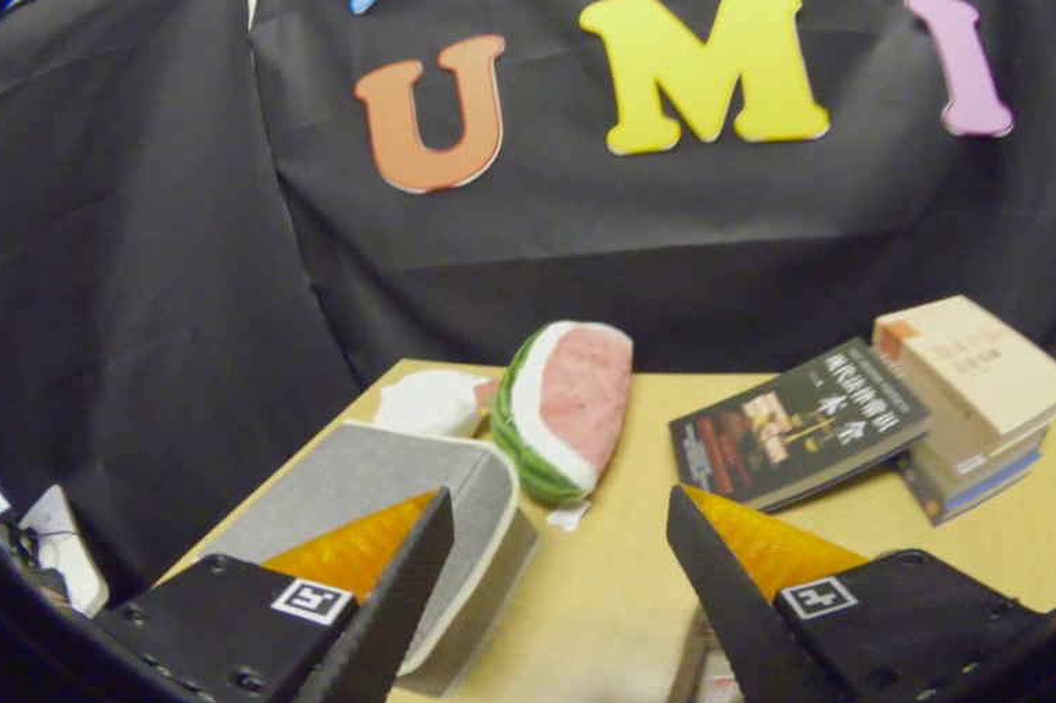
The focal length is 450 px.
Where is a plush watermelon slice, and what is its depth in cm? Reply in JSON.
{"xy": [568, 379], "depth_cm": 48.9}
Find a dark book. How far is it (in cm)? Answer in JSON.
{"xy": [802, 431], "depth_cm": 38.7}
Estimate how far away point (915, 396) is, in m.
0.33
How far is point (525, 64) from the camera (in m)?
0.66
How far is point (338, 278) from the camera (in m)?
0.94
